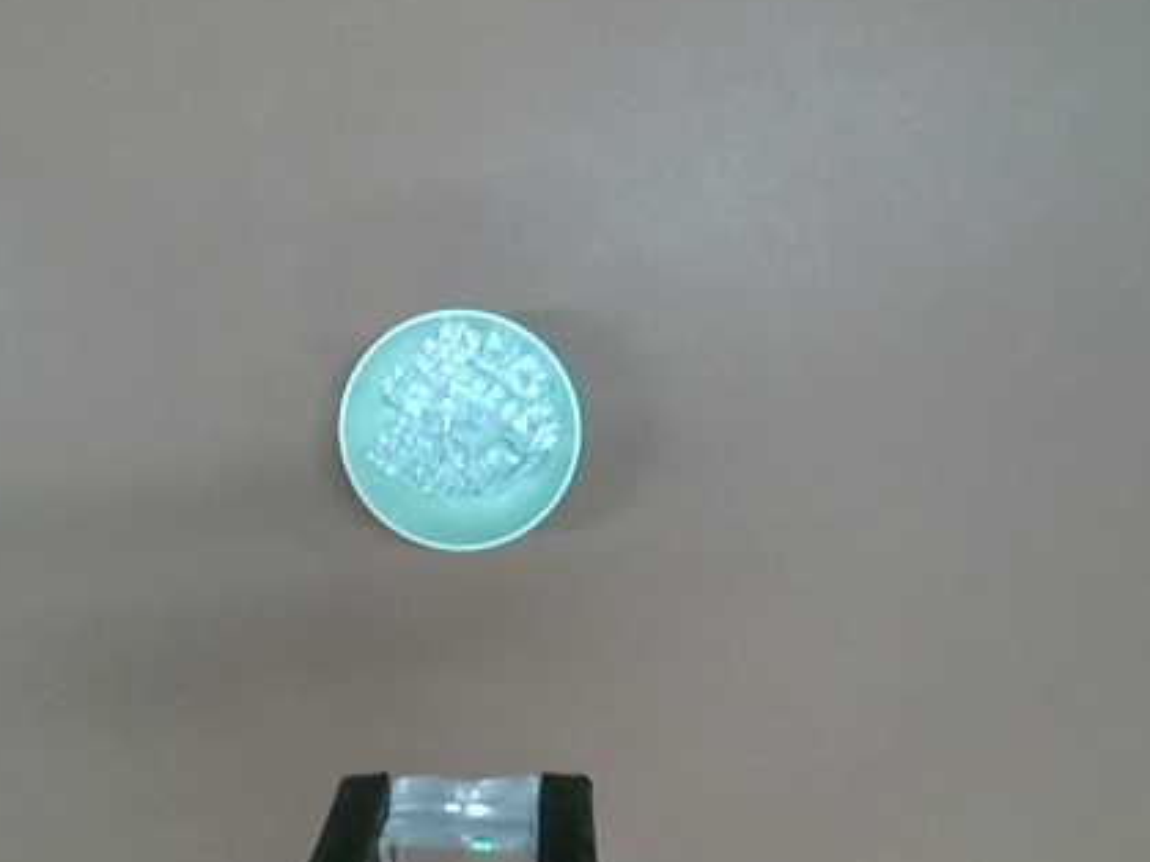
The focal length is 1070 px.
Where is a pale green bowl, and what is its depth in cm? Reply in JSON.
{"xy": [462, 435], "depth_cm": 61.1}
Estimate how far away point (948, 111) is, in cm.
60.2
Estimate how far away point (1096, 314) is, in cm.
61.5
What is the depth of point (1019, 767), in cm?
65.6
